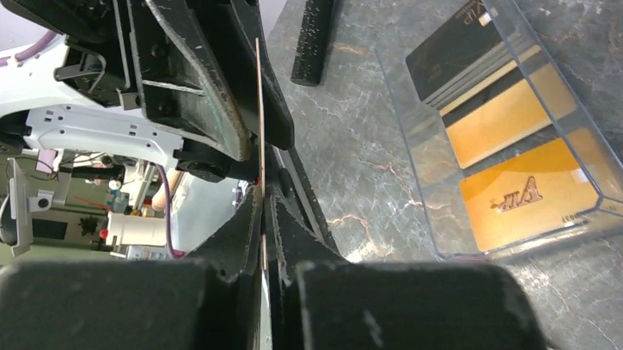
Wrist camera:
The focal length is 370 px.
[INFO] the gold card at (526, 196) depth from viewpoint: 238 millimeters
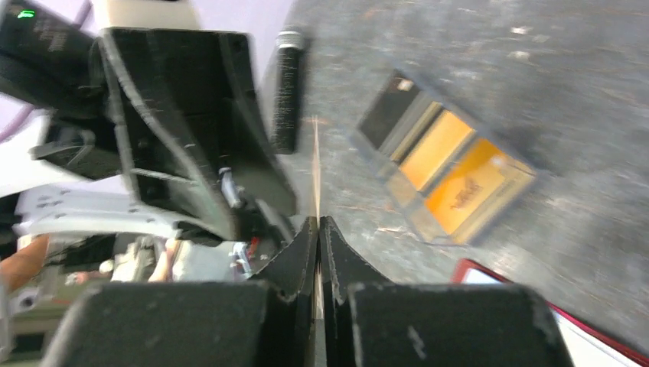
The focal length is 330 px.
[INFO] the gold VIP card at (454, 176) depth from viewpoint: 324 millimeters
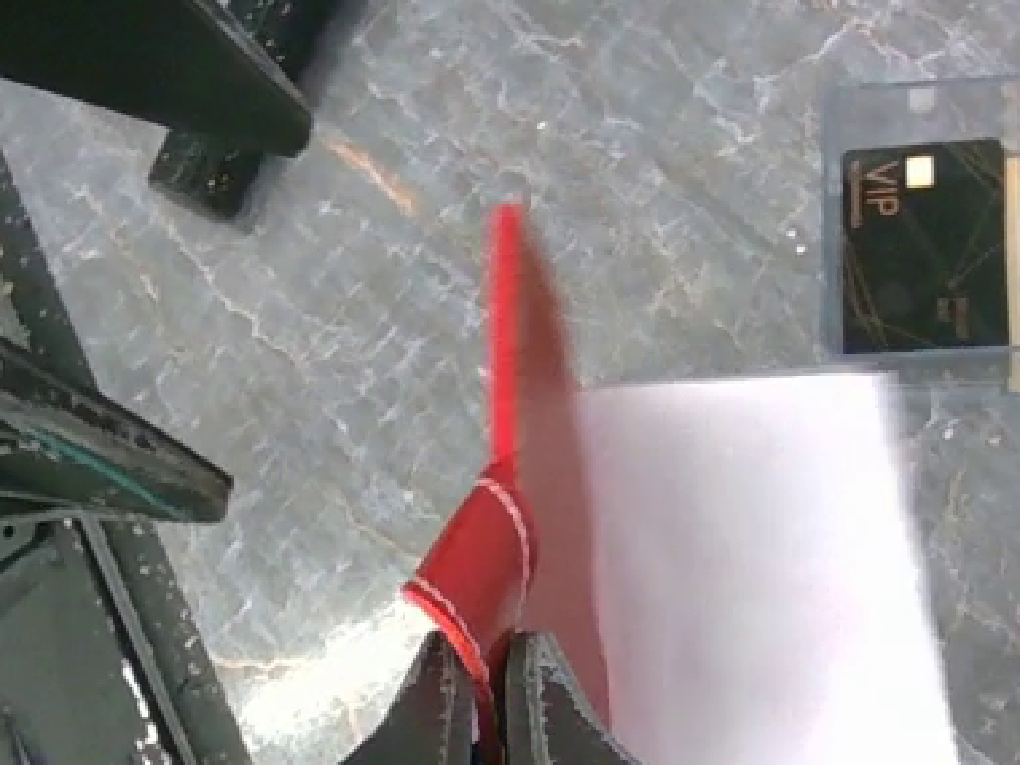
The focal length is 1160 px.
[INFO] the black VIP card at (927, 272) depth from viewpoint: 399 millimeters
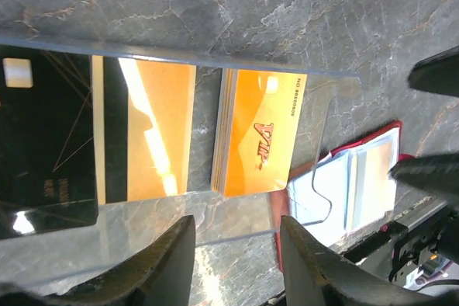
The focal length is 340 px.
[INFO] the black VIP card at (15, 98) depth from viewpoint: 138 millimeters
